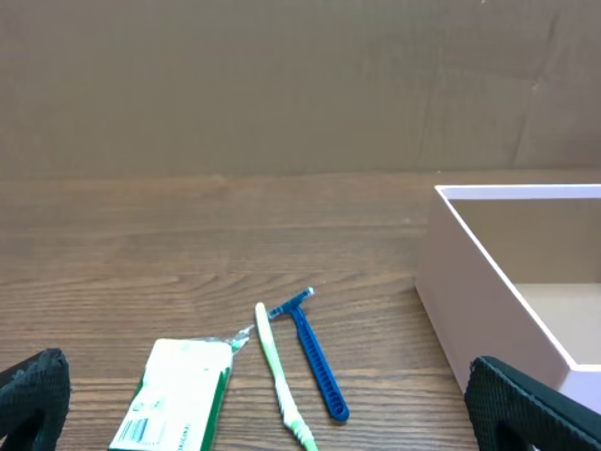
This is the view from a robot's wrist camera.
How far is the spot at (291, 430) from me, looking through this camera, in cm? 25.9
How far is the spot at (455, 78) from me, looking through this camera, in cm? 56.5
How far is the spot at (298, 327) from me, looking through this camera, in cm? 32.9
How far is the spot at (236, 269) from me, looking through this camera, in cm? 40.6
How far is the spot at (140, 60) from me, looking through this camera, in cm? 51.2
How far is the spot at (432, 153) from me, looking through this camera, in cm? 62.2
